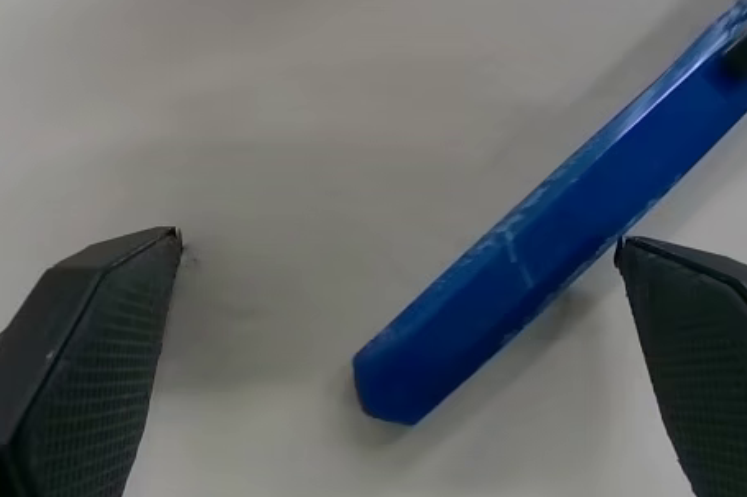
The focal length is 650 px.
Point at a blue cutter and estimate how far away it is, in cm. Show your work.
Location: (627, 166)
Edge pixels: (573, 155), (635, 220)
Span in the image = sqrt((635 - 573)^2 + (220 - 155)^2) = 90 px
Physical span: about 1.4 cm
Depth = focal length * physical span / span in the image = 650 * 1.4 / 90 = 10.1 cm
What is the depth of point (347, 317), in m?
0.103
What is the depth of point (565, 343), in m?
0.104
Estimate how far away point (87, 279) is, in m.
0.073
